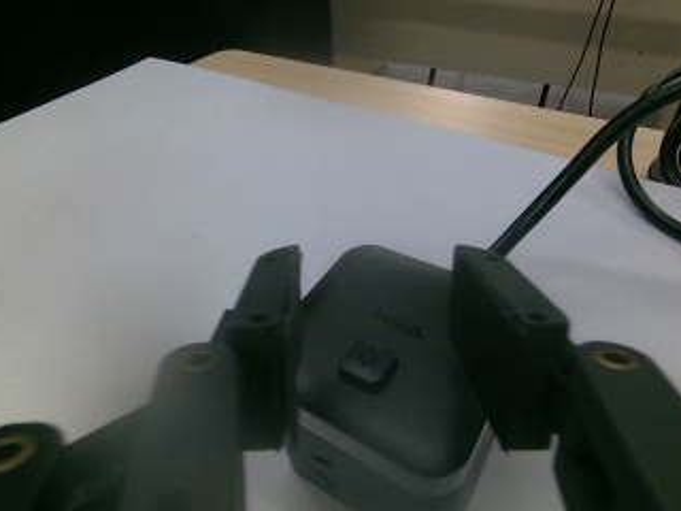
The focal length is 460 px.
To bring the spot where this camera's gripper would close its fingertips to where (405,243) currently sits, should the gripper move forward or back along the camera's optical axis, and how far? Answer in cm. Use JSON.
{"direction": "forward", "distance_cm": 11.9}

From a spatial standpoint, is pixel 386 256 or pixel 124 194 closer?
pixel 386 256

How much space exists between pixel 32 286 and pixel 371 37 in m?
1.48

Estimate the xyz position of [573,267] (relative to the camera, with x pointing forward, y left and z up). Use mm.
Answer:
(210, -106, -5)

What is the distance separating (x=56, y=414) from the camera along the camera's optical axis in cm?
18.0

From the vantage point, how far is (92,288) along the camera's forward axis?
9.16 inches

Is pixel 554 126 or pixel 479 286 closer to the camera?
pixel 479 286

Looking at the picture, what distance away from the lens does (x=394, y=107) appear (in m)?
0.39

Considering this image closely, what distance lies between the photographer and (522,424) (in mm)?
75

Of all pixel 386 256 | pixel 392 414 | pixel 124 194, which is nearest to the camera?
pixel 392 414

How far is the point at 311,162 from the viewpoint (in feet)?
0.98

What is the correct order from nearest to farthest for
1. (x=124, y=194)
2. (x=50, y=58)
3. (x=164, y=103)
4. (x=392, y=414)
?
(x=392, y=414) → (x=124, y=194) → (x=164, y=103) → (x=50, y=58)

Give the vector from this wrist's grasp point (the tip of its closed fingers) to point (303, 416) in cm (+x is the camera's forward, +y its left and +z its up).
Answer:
(0.3, 1.7, -3.4)

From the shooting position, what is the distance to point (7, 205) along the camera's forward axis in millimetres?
300

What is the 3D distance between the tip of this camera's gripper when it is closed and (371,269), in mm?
29

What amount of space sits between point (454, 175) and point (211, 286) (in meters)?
0.15

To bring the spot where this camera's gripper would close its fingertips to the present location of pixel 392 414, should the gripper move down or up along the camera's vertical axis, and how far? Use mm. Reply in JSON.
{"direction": "down", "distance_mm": 30}

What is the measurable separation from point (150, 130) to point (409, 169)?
0.21 m

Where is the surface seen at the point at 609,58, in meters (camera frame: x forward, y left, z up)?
(1.171, -0.682, 0.500)

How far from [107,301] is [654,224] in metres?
0.27

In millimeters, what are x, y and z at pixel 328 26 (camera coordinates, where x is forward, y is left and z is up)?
(1097, 28, 545)

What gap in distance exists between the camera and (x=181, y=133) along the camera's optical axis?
35.1 centimetres

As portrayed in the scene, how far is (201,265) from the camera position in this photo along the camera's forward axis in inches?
9.31

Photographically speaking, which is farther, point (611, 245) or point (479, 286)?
point (611, 245)

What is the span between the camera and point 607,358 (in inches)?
2.72

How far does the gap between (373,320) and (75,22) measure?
0.75 meters

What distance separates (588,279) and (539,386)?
0.15 metres
